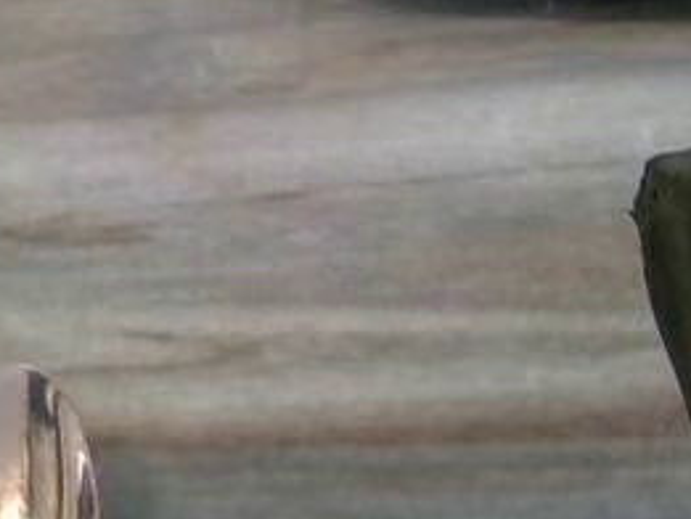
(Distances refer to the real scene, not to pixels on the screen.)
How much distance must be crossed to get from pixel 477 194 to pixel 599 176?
32mm

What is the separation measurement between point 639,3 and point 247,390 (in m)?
0.210

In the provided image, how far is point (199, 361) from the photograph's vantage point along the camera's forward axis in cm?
24.1

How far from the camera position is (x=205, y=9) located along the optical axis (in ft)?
1.264

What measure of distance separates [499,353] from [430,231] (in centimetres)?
4.5

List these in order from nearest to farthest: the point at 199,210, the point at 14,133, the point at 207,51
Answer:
the point at 199,210 < the point at 14,133 < the point at 207,51

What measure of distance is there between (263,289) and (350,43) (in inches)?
5.03

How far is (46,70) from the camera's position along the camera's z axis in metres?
0.355

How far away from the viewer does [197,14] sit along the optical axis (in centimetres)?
38.3

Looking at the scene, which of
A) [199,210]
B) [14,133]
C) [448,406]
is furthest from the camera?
[14,133]

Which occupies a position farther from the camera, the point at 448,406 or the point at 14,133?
the point at 14,133

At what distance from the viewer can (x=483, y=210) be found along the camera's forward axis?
28.1 centimetres

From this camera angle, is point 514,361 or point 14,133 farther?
point 14,133

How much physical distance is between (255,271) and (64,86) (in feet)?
0.404

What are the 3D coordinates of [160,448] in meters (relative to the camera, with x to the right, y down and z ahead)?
(-0.038, 0.039, 0.221)

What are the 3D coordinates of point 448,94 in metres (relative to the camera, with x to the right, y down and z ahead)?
(0.031, -0.050, 0.327)

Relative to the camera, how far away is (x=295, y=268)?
26.5 cm

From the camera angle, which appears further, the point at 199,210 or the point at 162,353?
the point at 199,210

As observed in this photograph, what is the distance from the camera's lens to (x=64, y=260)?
0.270 m

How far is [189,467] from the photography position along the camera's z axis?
21.8 cm

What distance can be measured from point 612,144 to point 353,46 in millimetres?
95

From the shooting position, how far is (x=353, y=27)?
0.366m

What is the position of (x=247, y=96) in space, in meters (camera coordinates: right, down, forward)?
(-0.031, -0.051, 0.334)
